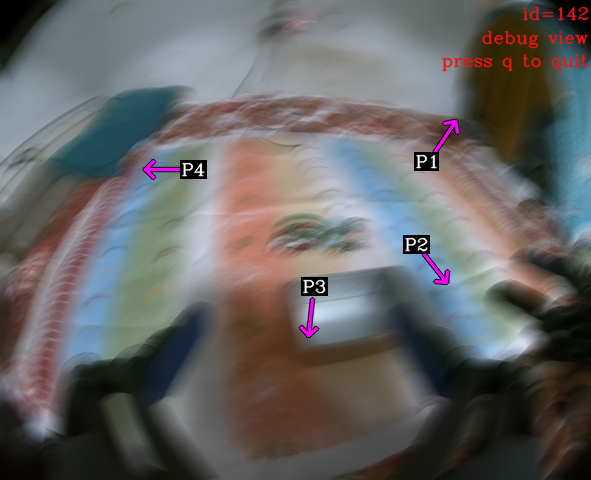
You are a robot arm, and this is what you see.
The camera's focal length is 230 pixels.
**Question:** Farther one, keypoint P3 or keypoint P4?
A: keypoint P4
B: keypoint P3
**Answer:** A

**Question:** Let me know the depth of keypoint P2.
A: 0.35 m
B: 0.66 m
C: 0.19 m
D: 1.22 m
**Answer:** A

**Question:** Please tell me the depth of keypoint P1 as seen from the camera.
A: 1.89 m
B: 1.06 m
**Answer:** B

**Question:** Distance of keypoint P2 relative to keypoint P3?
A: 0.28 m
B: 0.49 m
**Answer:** A

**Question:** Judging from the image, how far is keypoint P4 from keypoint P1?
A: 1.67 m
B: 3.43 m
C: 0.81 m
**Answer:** A

